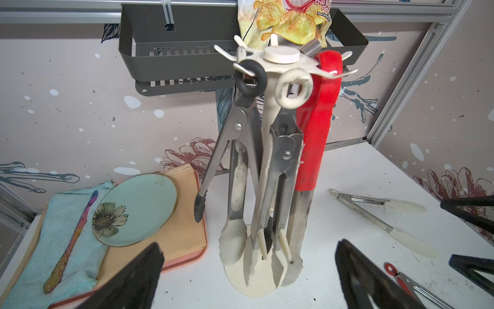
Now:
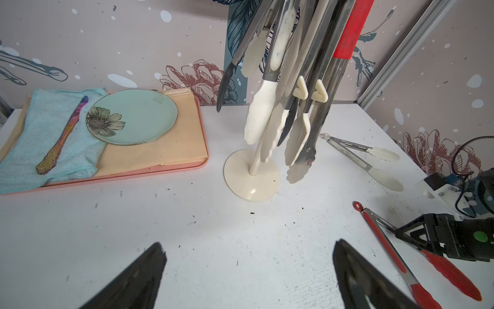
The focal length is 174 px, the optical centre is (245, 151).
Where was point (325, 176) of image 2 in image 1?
hidden
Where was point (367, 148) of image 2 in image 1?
[385, 202]
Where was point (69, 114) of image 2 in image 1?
[79, 215]
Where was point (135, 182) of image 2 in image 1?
hidden
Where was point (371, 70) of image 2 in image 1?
[375, 106]
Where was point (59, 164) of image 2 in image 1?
[64, 277]
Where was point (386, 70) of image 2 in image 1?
[390, 105]
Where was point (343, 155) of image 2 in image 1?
[357, 214]
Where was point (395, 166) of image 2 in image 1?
[423, 219]
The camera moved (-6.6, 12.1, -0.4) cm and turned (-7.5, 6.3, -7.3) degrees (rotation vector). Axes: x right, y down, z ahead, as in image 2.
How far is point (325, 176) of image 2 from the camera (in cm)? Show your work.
In image 1: hidden, so can't triangulate
Depth ≈ 47.5 cm
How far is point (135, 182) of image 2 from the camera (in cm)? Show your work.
In image 1: hidden, so can't triangulate
Depth ≈ 35.8 cm
